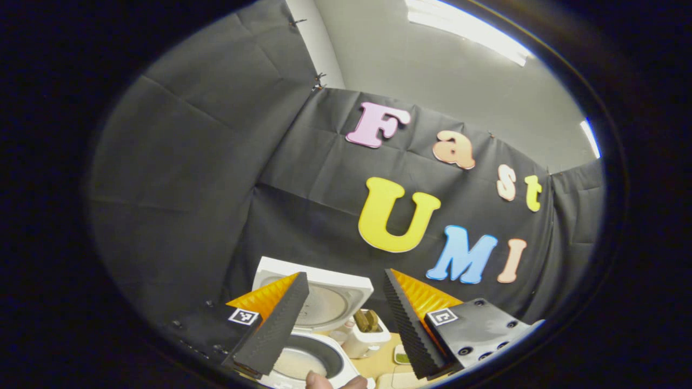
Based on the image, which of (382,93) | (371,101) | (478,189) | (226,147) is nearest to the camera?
(226,147)

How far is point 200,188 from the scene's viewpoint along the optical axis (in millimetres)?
502

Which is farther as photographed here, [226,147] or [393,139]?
[393,139]

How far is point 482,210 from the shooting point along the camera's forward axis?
0.699m

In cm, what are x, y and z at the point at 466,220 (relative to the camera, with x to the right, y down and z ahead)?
(59.8, 12.5, 70.5)

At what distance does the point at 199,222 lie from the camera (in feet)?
1.701

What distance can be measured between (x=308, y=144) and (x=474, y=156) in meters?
0.955

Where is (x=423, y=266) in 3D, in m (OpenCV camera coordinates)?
(0.361, 0.363, 0.698)

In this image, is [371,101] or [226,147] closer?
[226,147]

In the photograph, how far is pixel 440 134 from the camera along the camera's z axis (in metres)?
0.835

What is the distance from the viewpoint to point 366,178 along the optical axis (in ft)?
2.652

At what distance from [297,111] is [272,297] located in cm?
117.0

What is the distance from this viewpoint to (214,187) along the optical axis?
57.1cm

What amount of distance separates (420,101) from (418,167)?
2222mm

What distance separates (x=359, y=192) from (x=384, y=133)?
16.56 inches

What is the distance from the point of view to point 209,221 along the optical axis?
22.39 inches

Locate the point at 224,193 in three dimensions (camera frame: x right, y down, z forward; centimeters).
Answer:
(-54.3, -2.5, 63.2)

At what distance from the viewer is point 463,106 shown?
1789 millimetres

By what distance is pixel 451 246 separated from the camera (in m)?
0.695

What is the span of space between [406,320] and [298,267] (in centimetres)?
28.4

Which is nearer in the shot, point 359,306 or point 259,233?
point 359,306

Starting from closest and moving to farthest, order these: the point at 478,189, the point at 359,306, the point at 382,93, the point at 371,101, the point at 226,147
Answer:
the point at 359,306
the point at 226,147
the point at 478,189
the point at 371,101
the point at 382,93

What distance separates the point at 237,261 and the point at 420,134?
1297mm
